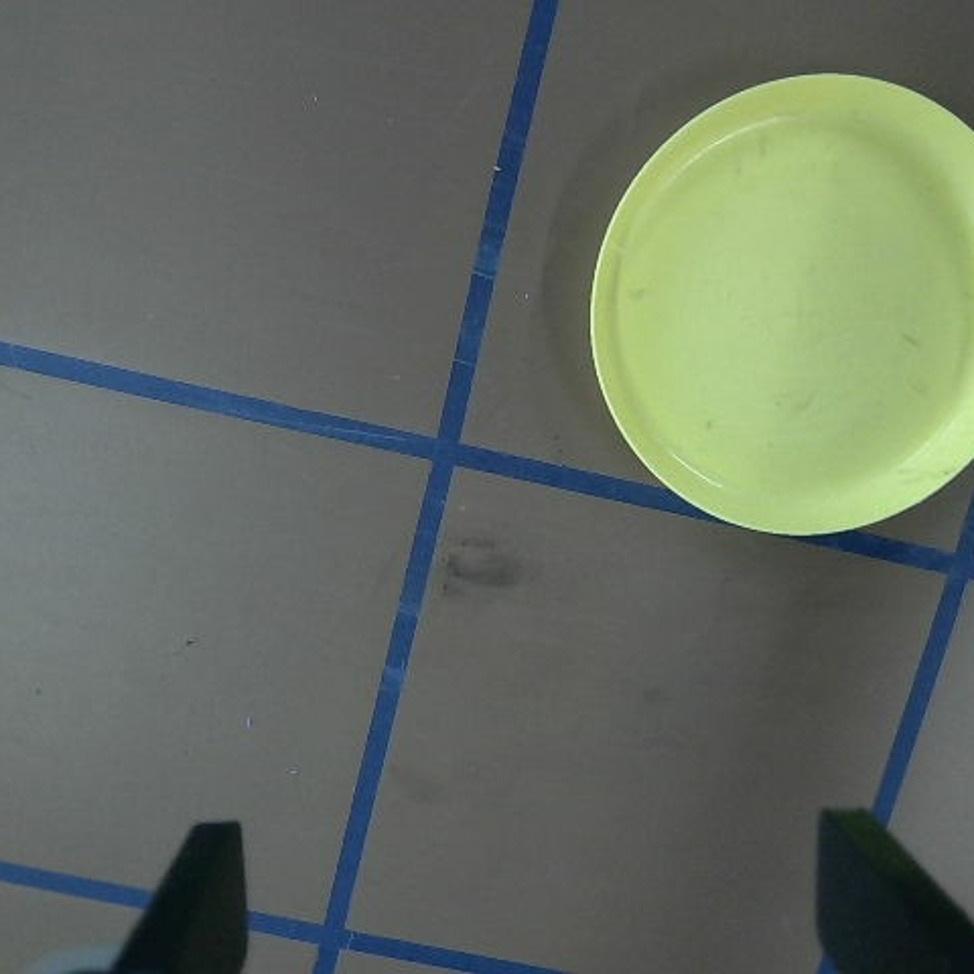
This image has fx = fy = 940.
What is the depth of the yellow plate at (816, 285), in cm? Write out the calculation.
Real size ≈ 18.6 cm
Edges: (814, 76), (814, 532)
Size in the image = 532 - 76 = 456 px
Distance from the camera = focal length · real size / size in the image = 940 · 18.6 / 456 = 38.3 cm
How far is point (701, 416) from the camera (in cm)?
40.4
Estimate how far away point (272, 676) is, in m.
0.43
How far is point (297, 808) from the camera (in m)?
0.44
